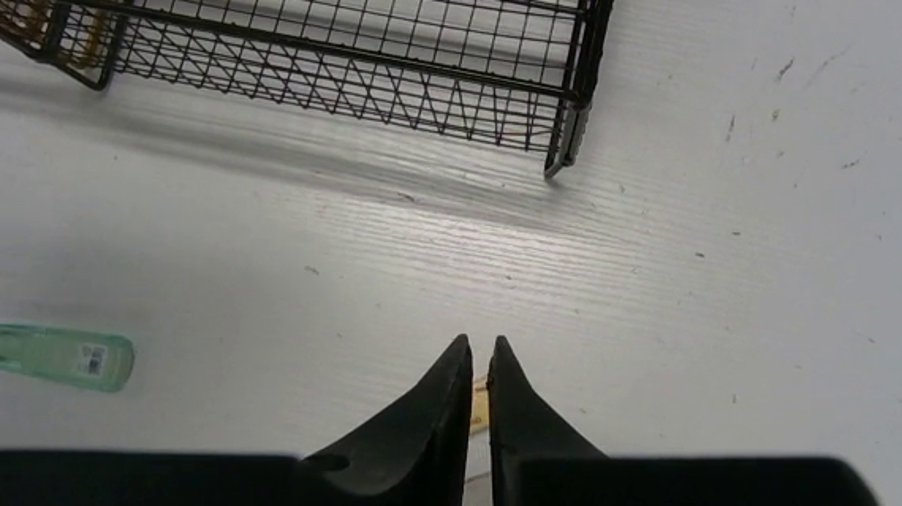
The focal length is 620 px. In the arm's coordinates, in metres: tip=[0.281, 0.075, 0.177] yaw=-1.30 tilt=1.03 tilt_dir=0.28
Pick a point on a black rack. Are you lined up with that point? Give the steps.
Black rack: at (434, 11)
Spot straight below the gripper: (503, 360)
Gap right in the image ≈ -0.038 m
Gap up in the image ≈ 0.185 m
Image right, in the arm's axes = (cos(yaw), sin(yaw)) = (cos(-1.30), sin(-1.30)) = (0.267, -0.964)
Image up, in the arm's axes = (-sin(yaw), cos(yaw)) = (0.964, 0.267)
Move = gap right × image right + gap up × image up = -0.038 × (0.267, -0.964) + 0.185 × (0.964, 0.267) = (0.168, 0.086) m
Target = tip + move = (0.281, 0.075) + (0.168, 0.086) = (0.449, 0.161) m
Length of the move = √(0.168² + 0.086²) = 0.189 m
Lined up (within 0.02 m)? 0.189 ≥ 0.02, so no
